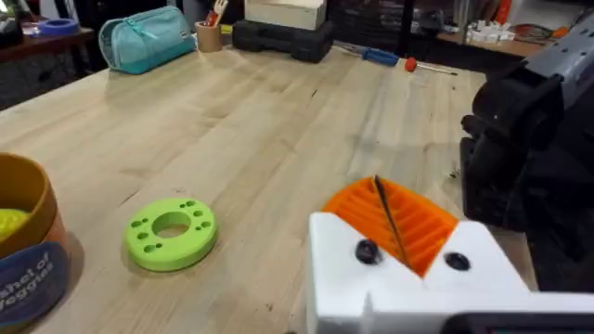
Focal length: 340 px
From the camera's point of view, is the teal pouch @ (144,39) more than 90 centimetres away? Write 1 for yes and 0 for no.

0

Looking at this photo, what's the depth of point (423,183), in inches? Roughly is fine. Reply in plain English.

Relative to the camera, point (423,183) sits at a depth of 18 inches.

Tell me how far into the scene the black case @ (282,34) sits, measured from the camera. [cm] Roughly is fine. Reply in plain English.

The distance from the camera to the black case @ (282,34) is 82 centimetres.

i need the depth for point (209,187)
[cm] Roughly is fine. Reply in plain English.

Point (209,187) appears at a camera distance of 42 centimetres.

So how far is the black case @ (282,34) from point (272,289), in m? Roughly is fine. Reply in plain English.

A straight line from the black case @ (282,34) to point (272,289) would be 0.67 metres long.

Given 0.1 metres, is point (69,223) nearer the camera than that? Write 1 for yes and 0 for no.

0

